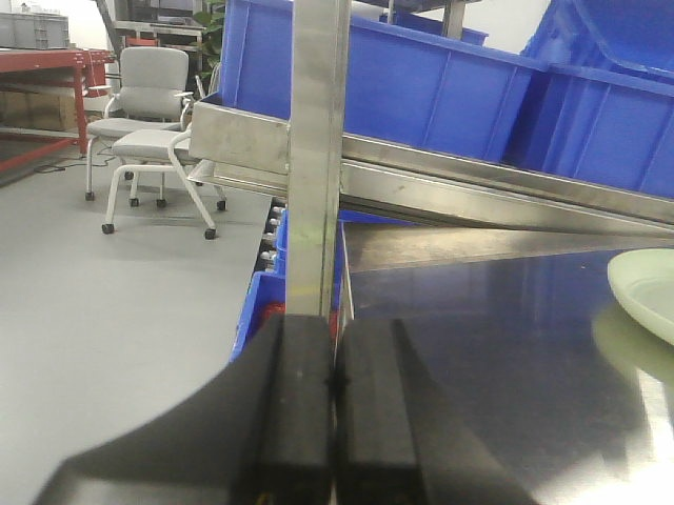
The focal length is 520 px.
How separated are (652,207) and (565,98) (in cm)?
19.2

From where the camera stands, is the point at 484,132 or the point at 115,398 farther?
the point at 115,398

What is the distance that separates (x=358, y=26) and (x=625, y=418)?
0.585 metres

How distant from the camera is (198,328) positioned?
1854 mm

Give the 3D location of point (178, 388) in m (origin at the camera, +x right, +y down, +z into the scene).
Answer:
(-0.431, 0.470, 1.539)

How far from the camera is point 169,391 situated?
1523 millimetres

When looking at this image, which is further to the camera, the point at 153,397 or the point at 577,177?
the point at 153,397

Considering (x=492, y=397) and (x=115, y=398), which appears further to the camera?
(x=115, y=398)

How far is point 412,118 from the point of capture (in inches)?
31.26

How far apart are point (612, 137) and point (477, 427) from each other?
1.864ft

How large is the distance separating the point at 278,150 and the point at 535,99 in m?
0.422

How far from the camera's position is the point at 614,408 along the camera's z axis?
333 millimetres

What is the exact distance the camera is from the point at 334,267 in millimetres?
665

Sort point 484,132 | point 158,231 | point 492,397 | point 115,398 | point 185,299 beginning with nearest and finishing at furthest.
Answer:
1. point 492,397
2. point 484,132
3. point 115,398
4. point 185,299
5. point 158,231

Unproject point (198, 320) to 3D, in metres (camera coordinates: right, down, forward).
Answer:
(-0.463, 0.334, 1.909)

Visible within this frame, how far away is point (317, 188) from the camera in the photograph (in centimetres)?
63.6

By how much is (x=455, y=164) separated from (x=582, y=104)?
0.642 feet

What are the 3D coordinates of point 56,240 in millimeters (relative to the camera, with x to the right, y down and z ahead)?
(-1280, 53, 2497)

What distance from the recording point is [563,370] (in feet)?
1.204

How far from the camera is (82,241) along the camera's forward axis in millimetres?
2499

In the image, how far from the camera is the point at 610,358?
0.388 meters

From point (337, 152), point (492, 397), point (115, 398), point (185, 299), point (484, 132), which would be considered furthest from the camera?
point (185, 299)

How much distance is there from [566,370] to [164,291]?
191.3 cm
